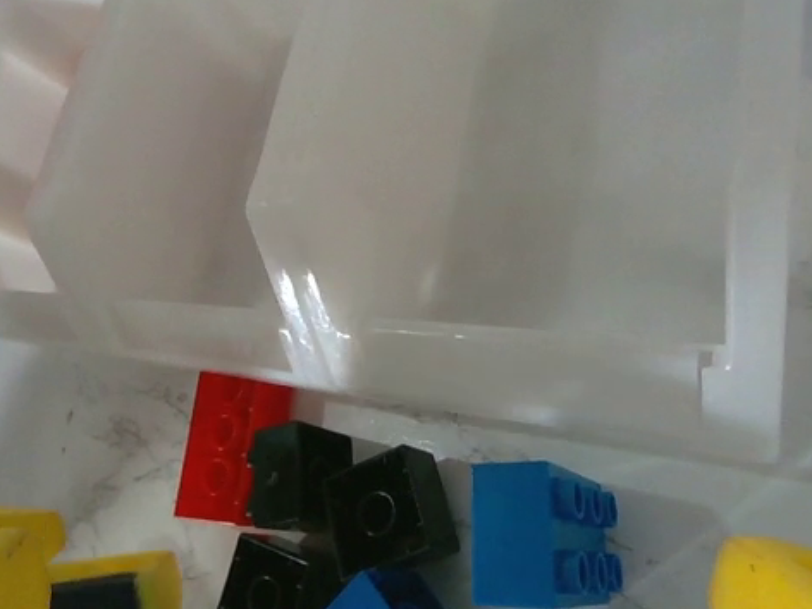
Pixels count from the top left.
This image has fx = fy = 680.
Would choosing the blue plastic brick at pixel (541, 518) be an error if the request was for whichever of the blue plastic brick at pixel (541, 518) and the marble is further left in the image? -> yes
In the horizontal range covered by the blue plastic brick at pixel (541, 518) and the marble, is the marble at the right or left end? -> left
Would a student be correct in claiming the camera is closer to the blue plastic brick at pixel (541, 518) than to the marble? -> yes
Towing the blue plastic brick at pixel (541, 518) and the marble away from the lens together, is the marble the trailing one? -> no
